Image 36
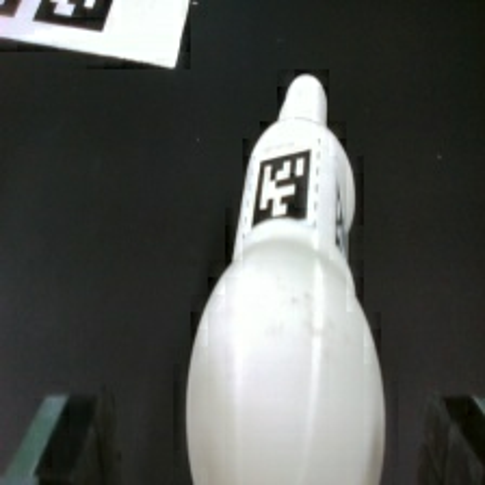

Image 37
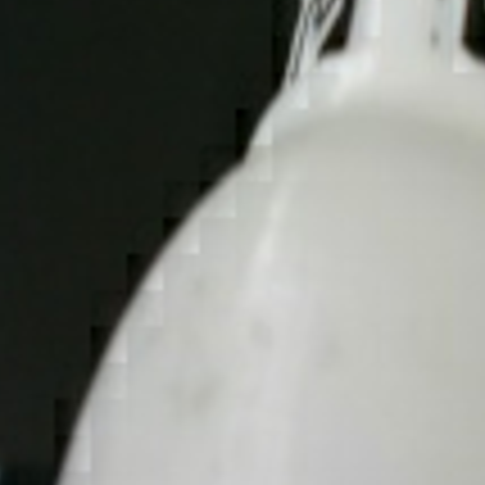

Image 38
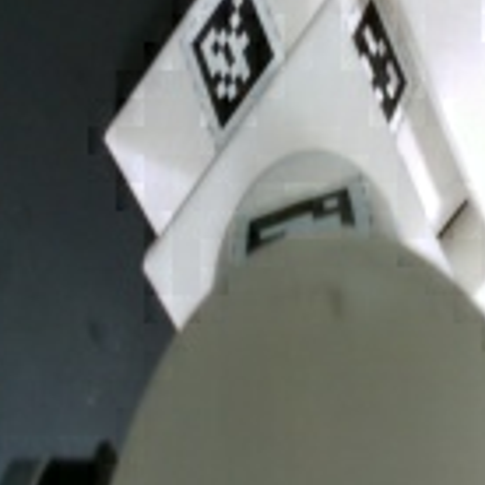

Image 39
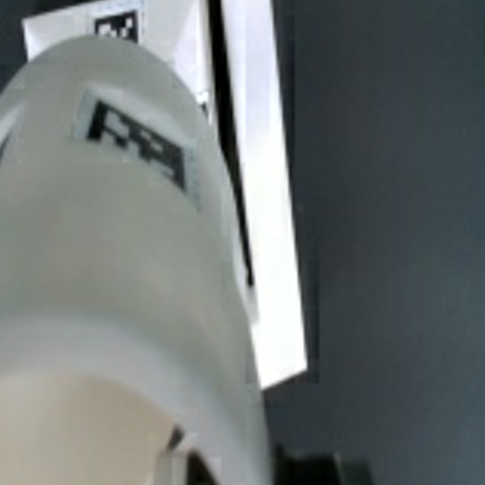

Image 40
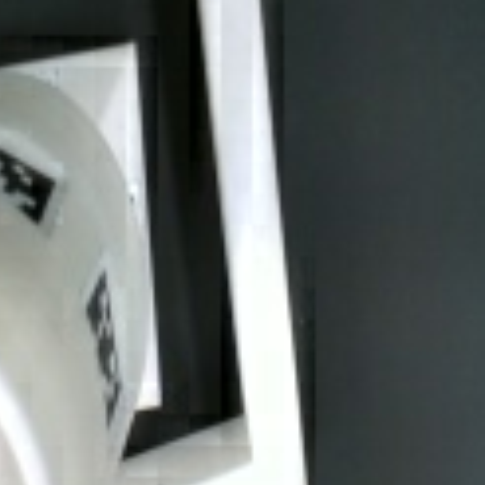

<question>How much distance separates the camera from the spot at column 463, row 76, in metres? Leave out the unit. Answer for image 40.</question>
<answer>0.276</answer>
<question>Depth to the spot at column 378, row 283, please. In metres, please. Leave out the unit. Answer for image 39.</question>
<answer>0.277</answer>
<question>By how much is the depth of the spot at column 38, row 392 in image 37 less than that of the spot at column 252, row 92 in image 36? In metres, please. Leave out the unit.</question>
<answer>0.083</answer>
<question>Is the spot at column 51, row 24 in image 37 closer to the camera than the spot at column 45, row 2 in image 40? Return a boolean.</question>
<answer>True</answer>
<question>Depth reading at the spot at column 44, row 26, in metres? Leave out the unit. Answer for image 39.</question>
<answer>0.224</answer>
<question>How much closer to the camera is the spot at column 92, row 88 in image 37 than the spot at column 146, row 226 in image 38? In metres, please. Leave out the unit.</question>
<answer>0.071</answer>
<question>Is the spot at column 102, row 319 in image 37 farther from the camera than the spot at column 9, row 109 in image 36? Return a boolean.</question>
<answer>False</answer>
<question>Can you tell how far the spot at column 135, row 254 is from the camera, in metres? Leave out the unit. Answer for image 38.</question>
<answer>0.200</answer>
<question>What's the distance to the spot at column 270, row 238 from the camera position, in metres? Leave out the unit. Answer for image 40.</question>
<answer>0.245</answer>
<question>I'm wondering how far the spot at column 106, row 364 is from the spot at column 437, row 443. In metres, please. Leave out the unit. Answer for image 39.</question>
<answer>0.269</answer>
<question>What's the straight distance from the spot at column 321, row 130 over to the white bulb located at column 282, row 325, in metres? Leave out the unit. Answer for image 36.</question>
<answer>0.058</answer>
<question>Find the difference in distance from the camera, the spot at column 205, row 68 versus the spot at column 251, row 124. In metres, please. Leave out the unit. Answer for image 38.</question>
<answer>0.044</answer>
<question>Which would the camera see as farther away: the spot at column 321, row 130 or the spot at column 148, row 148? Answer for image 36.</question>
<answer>spot at column 148, row 148</answer>
